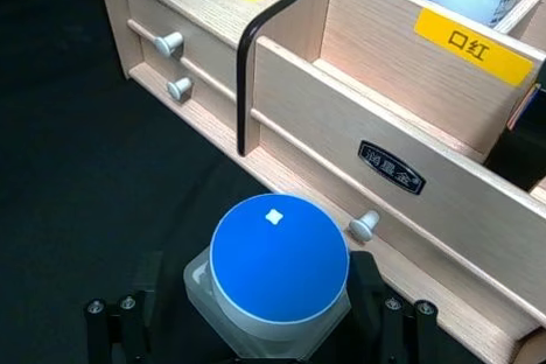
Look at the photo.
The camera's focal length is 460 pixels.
Prompt: Find the depth of the round blue lid @ (273,266). Give it in cm. No need to be exact. Reply in plain English.
Response: Close to 17 centimeters.

Prompt: How far should the jaws open to grab the round blue lid @ (273,266) in cm? No need to be exact. Reply in plain English.
Response: roughly 5 centimeters

